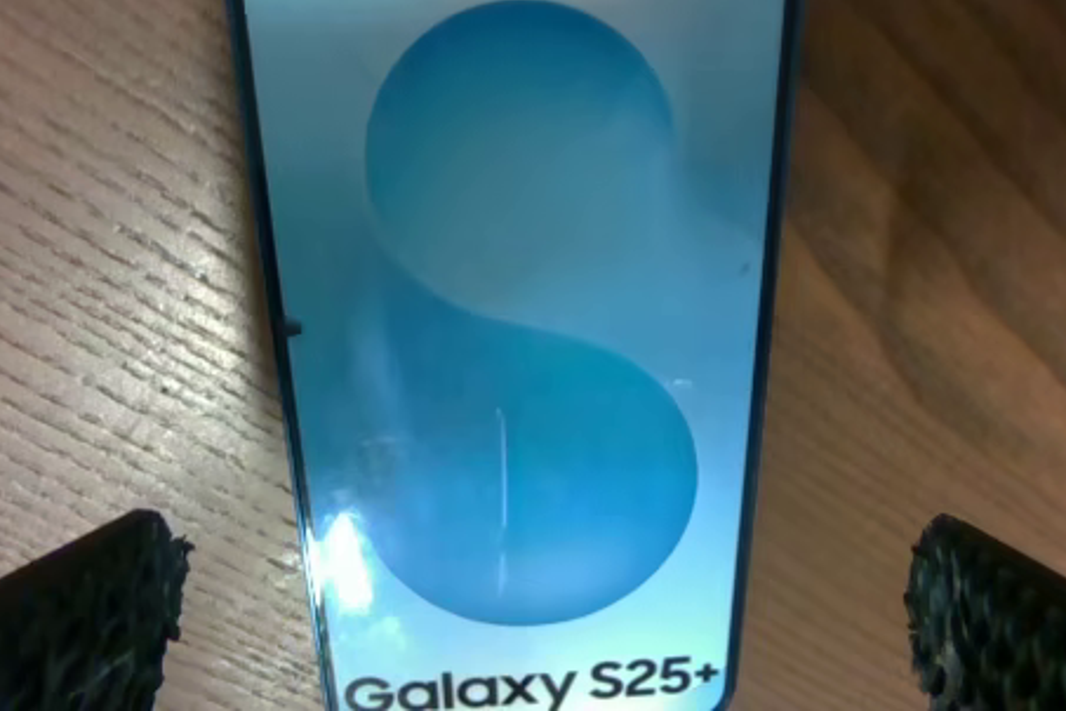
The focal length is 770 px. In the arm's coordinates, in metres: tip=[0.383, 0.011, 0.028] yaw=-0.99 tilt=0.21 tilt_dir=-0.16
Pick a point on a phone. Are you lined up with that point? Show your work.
Phone: pixel (511, 20)
Where the gripper would land: (521, 445)
Offset right in the picture ≈ -0.001 m
Offset up in the picture ≈ 0.064 m
Picture right, in the arm's axes = (cos(yaw), sin(yaw)) = (cos(-0.99), sin(-0.99)) = (0.549, -0.836)
Picture up, in the arm's axes = (-sin(yaw), cos(yaw)) = (0.836, 0.549)
Move = offset right * picture right + offset up * picture up = -0.001 * (0.549, -0.836) + 0.064 * (0.836, 0.549) = (0.053, 0.036) m
New position = tip + move = (0.383, 0.011) + (0.053, 0.036) = (0.436, 0.047) m
Distance to move = sqrt(0.053^2 + 0.036^2) = 0.064 m
Lined up (within 0.02 m)? 0.064 >= 0.02, so no
